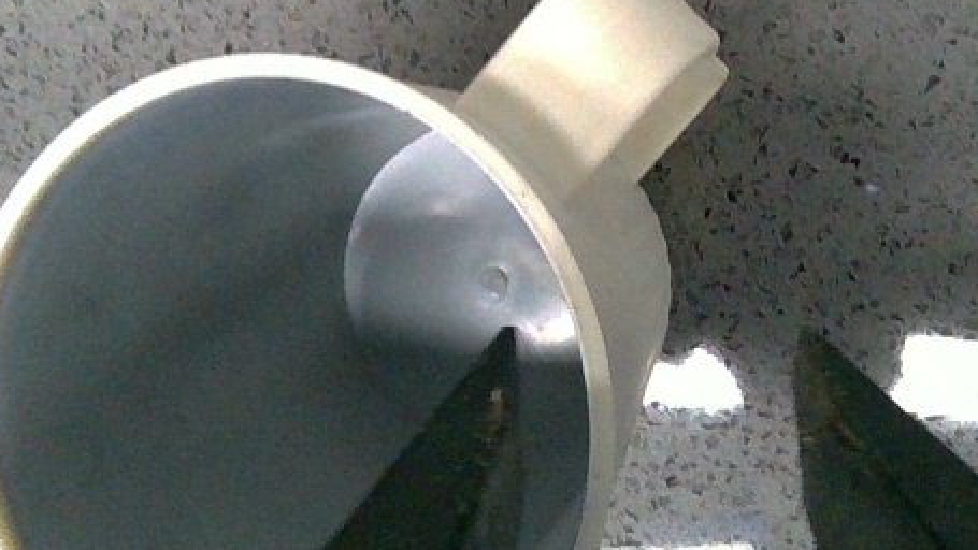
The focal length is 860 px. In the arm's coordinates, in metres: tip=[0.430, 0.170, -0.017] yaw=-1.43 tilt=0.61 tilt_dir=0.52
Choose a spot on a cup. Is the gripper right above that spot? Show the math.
Cup: pixel (188, 351)
Spot straight below the gripper: (635, 348)
Gap right in the picture ≈ -0.075 m
Gap up in the picture ≈ -0.009 m
Picture right, in the arm's axes = (cos(yaw), sin(yaw)) = (cos(-1.43), sin(-1.43)) = (0.140, -0.990)
Picture up, in the arm's axes = (-sin(yaw), cos(yaw)) = (0.990, 0.140)
Move = gap right * picture right + gap up * picture up = -0.075 * (0.140, -0.990) + (-0.009) * (0.990, 0.140) = (-0.019, 0.073) m
New position = tip + move = (0.430, 0.170) + (-0.019, 0.073) = (0.411, 0.243) m
Length of the move = sqrt((-0.019)^2 + 0.073^2) = 0.075 m
Lined up (within 0.02 m)? 0.075 >= 0.02, so no
